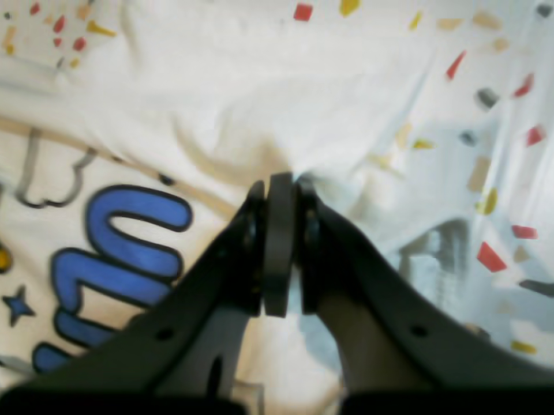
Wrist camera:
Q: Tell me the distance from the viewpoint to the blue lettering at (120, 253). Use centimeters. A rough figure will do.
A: 19 cm.
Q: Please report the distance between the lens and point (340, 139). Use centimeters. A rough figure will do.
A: 15 cm.
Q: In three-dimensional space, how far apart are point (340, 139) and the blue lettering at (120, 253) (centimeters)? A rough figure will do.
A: 14 cm.
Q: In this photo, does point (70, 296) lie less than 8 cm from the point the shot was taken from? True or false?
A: False.
